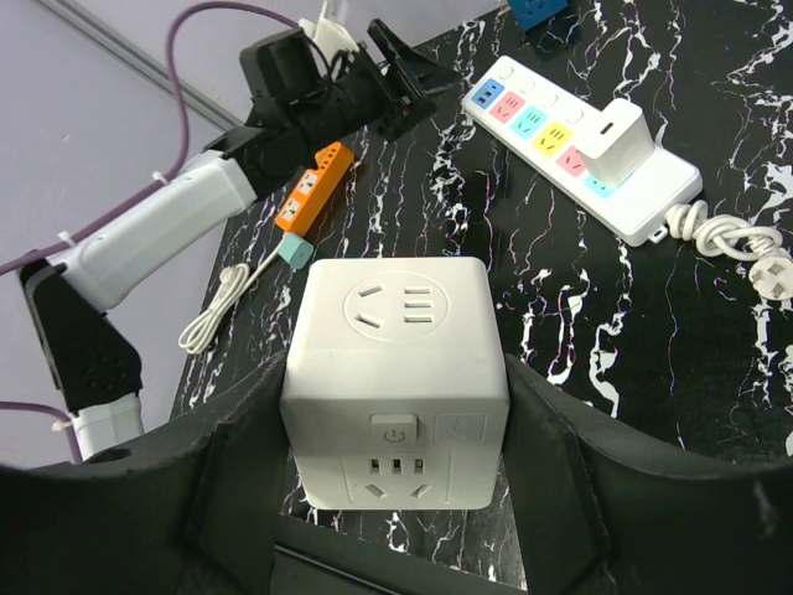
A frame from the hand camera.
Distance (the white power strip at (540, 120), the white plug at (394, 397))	48 cm
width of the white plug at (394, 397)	6 cm
